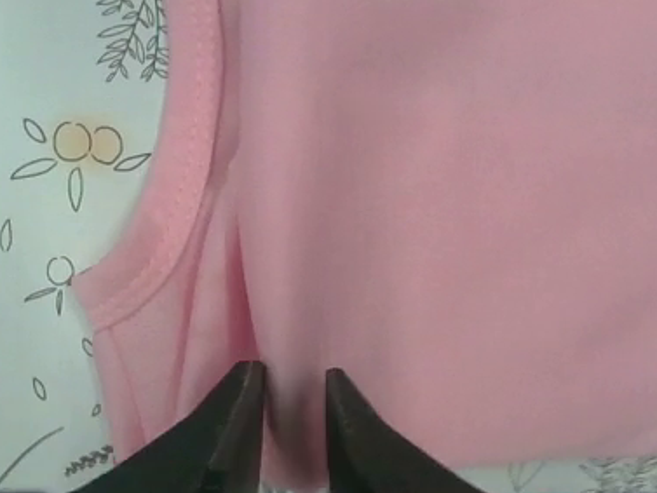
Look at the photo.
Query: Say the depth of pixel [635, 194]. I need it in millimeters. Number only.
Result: 184
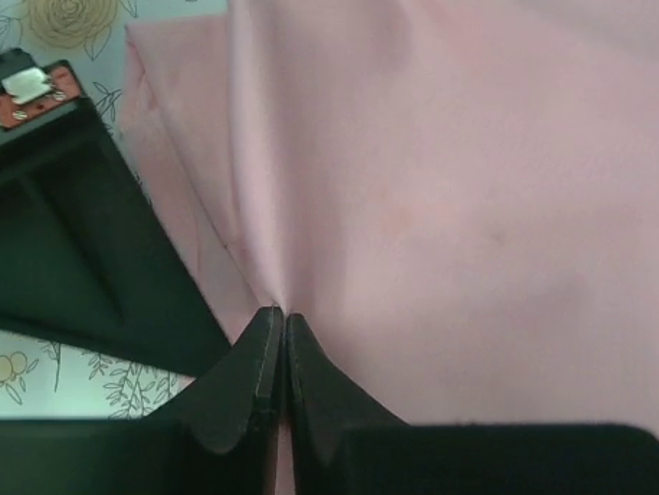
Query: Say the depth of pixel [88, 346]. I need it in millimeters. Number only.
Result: 152
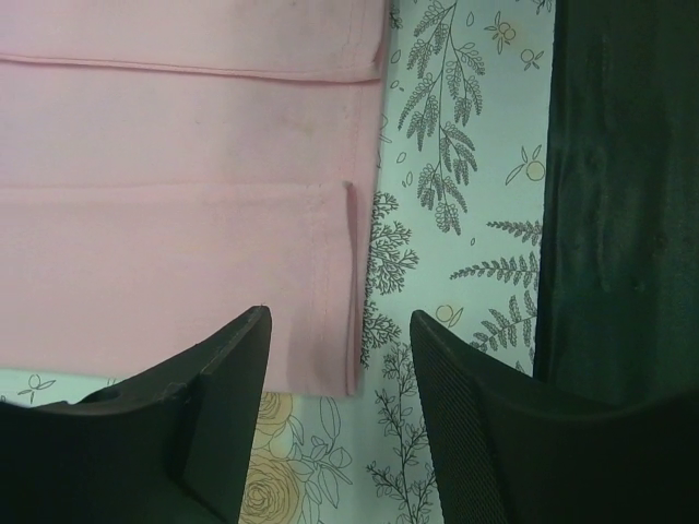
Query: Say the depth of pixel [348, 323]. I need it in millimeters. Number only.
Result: 190
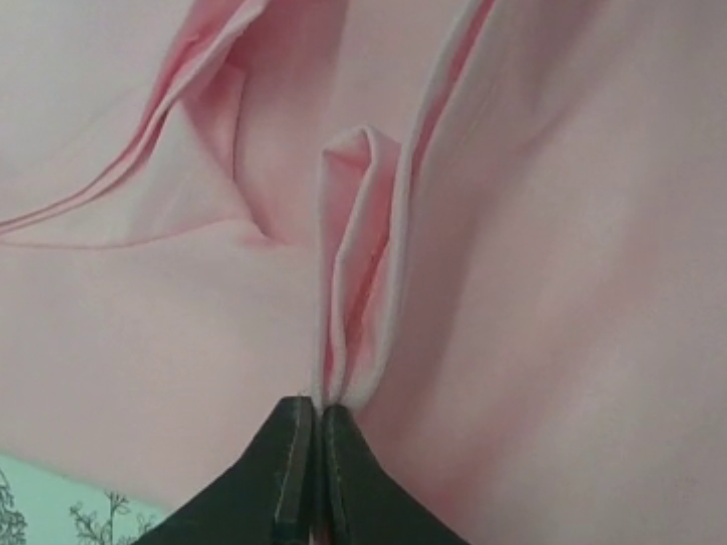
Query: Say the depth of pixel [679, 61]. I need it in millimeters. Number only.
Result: 190
